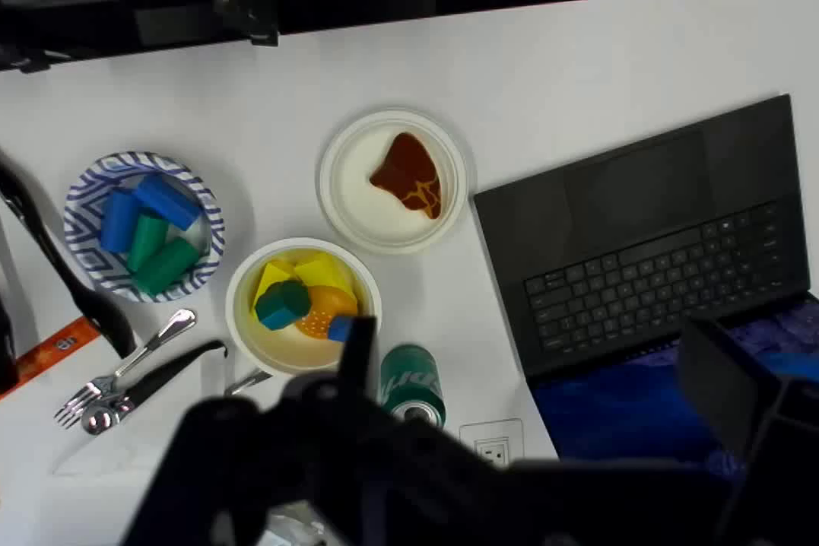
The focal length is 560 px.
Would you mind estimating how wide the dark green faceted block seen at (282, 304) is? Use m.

0.056

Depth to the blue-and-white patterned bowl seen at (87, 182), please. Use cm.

52.6

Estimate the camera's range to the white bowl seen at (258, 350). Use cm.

58.5

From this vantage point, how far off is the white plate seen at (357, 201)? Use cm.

59.3

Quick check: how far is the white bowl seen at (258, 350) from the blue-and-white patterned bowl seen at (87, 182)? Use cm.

22.8

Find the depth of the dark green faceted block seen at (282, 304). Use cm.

54.6

